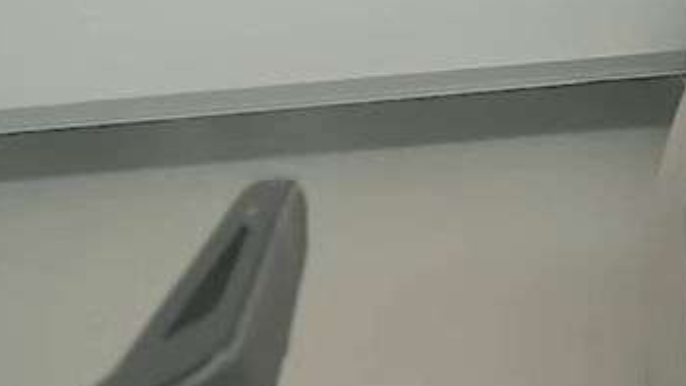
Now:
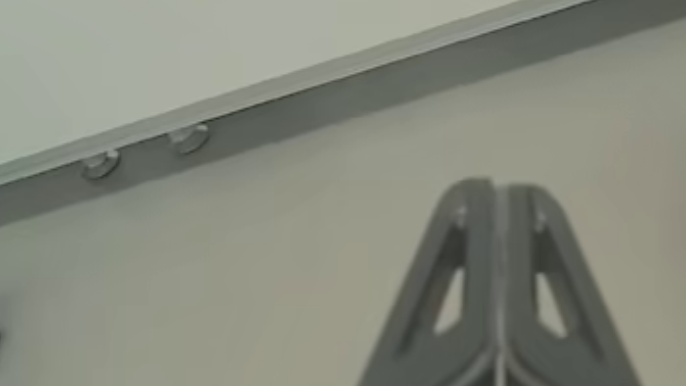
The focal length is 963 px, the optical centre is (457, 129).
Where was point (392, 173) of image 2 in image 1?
[172, 253]
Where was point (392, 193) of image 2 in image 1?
[165, 280]
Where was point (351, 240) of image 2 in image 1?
[97, 332]
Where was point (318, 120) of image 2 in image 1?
[101, 162]
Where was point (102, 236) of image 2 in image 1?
out of view
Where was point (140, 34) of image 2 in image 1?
out of view
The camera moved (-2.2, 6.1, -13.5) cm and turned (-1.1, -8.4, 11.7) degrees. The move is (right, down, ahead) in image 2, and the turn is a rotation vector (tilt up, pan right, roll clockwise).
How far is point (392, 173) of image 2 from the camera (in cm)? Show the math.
In image 1: (172, 253)
Lens distortion: small
Without the rotation = (172, 253) rotated by (1.1, 8.4, -11.7) degrees = (348, 270)
Shift in y = 270 - 173 = 97 px
Pixels from centre = 270 - 129 = 141 px
Depth = (focal length * move down - pixels from centre * move ahead) / shift = (963 * 6.1 - 141 * (-13.5)) / 97 = (5874.3 - (-1903.5)) / 97 = 7777.8 / 97 = 80.2 cm
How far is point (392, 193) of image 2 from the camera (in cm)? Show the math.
In image 1: (165, 280)
Lens distortion: small
Without the rotation = (165, 280) rotated by (1.1, 8.4, -11.7) degrees = (347, 297)
Shift in y = 297 - 193 = 104 px
Pixels from centre = 297 - 129 = 168 px
Depth = (focal length * move down - pixels from centre * move ahead) / shift = (963 * 6.1 - 168 * (-13.5)) / 104 = (5874.3 - (-2268)) / 104 = 8142.3 / 104 = 78.3 cm
